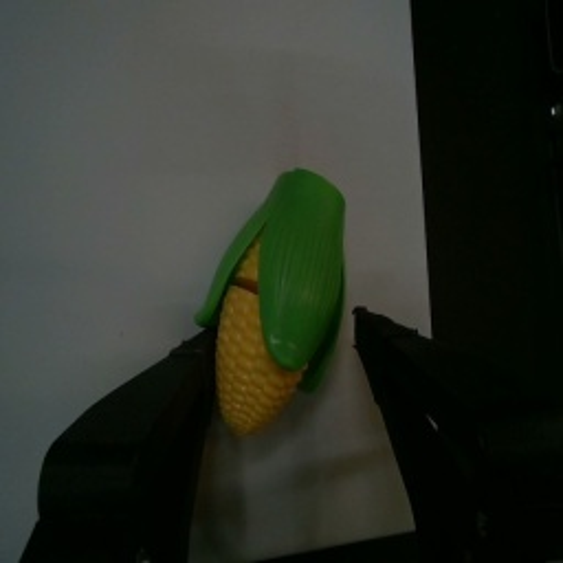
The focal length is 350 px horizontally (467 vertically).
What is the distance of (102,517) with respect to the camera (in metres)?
0.07

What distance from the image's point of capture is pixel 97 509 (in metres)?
0.07

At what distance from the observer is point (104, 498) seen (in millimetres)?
68

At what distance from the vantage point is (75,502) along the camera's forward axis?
68 millimetres

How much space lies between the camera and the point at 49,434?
12.8 cm

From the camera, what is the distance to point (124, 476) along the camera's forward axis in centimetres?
6.9
